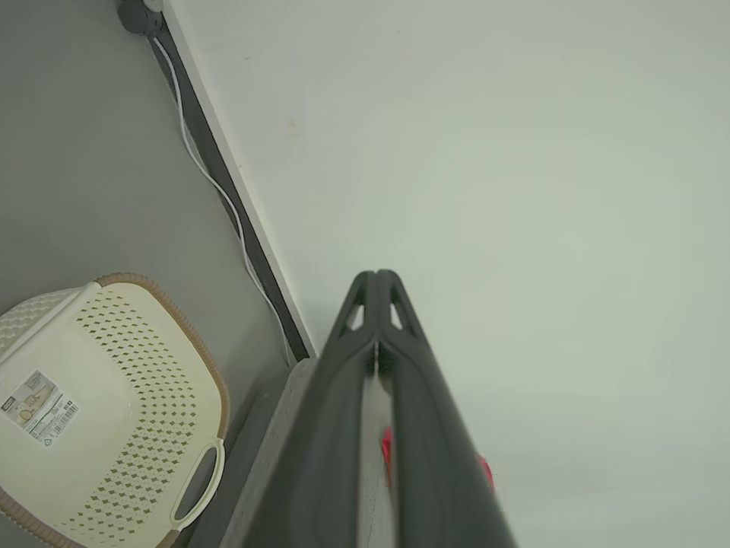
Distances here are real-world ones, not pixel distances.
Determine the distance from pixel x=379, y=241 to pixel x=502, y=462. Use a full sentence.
The 3D distance between pixel x=379, y=241 and pixel x=502, y=462 comes to 80.5 cm.
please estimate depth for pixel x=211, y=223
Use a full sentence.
The depth of pixel x=211, y=223 is 66.2 cm.
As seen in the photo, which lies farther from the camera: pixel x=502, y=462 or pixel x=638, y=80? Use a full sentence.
When pixel x=502, y=462 and pixel x=638, y=80 are compared by camera distance, the farther is pixel x=502, y=462.
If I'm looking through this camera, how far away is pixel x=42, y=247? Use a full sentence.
The camera sees pixel x=42, y=247 at a depth of 39.5 cm.
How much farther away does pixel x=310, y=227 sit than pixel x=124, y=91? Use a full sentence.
The extra depth of pixel x=310, y=227 over pixel x=124, y=91 is 21.8 cm.
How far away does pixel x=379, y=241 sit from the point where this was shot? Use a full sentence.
The estimated depth of pixel x=379, y=241 from the camera is 70.6 cm.
